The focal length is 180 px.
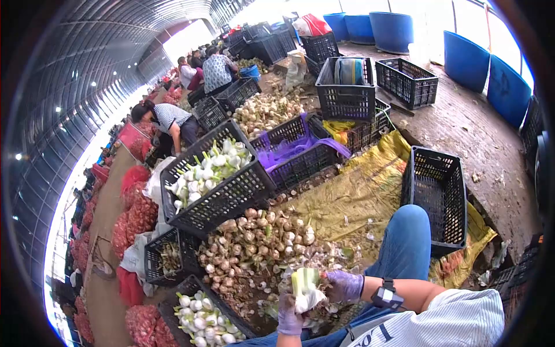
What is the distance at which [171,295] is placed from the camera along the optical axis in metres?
0.606

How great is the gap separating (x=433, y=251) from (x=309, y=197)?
2.333 feet

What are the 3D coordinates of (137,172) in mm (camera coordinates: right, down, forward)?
(-2062, -85, 1959)

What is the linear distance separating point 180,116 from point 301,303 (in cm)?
186.2

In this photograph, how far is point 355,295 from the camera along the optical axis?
0.303 metres

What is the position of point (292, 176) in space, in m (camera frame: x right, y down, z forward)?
(0.068, -0.009, 0.958)

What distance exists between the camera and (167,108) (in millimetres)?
1441

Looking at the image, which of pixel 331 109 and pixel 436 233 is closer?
pixel 436 233

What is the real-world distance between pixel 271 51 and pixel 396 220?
2.892 meters

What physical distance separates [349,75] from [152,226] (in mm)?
1977

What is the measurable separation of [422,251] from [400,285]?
136 millimetres

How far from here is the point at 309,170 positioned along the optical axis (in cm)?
99.0

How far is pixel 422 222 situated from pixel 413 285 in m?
0.183

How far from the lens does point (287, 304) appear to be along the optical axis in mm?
302

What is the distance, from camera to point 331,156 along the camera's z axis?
965 mm

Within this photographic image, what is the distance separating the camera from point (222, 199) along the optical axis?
644 millimetres

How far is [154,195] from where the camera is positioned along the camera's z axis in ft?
3.409

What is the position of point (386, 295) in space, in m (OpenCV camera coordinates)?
(0.209, 0.228, 0.242)

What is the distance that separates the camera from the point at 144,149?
6.740ft
